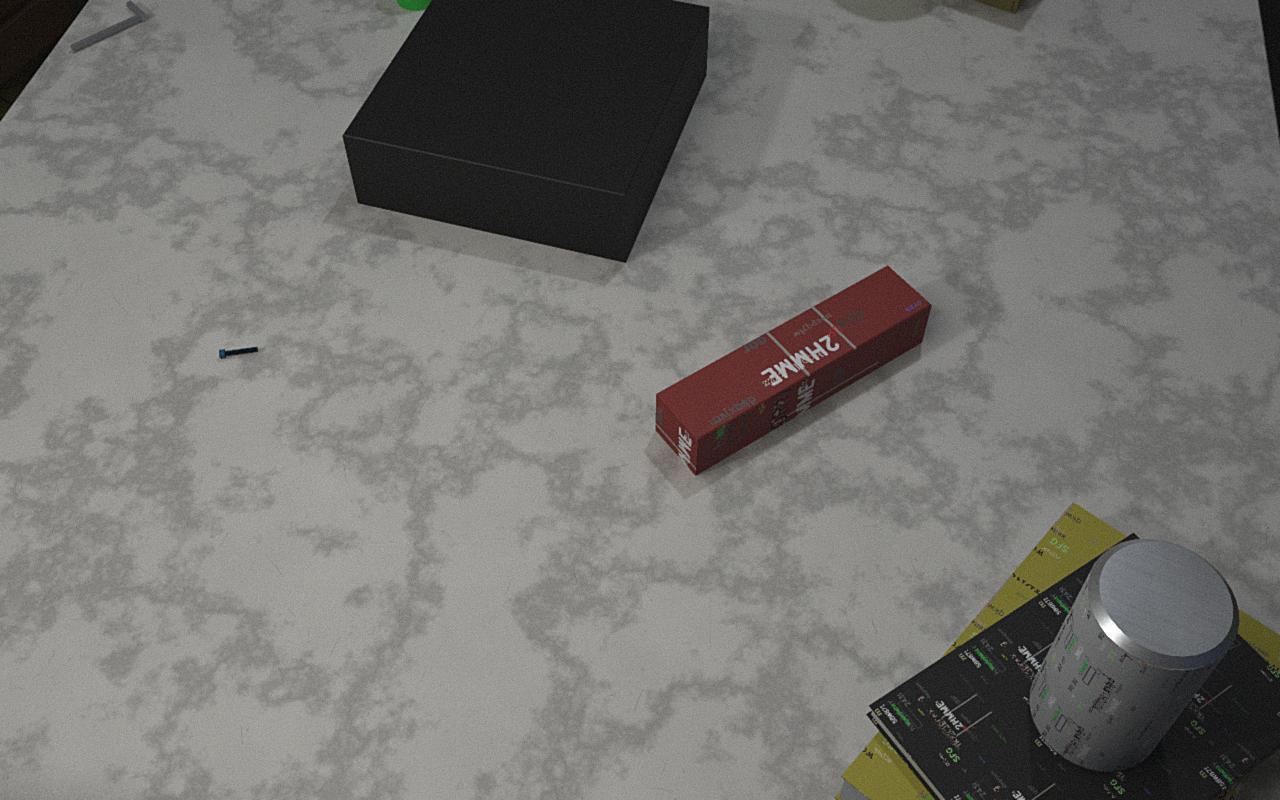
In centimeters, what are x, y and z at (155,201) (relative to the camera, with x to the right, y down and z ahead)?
(-35.7, -14.6, 98.1)

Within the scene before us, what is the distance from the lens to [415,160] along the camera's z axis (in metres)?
0.924

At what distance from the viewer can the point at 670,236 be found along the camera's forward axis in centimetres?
95.8

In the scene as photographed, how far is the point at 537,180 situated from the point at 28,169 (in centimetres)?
40.3

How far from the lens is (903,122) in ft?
3.392

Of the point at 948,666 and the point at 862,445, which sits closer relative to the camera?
the point at 948,666

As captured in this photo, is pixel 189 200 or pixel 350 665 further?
pixel 189 200

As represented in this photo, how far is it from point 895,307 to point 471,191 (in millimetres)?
304

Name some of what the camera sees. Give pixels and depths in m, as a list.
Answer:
- box (790, 369): 0.832 m

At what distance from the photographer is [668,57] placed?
97.8 cm

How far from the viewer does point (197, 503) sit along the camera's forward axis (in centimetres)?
81.8

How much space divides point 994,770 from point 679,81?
0.538 metres

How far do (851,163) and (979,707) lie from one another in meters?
0.462

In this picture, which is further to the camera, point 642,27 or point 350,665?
point 642,27

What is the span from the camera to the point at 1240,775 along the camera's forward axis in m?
0.670

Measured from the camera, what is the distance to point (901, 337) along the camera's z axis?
87.2 centimetres

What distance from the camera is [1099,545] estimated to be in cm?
76.5

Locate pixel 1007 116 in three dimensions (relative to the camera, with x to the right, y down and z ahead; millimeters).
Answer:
(287, -221, 1038)
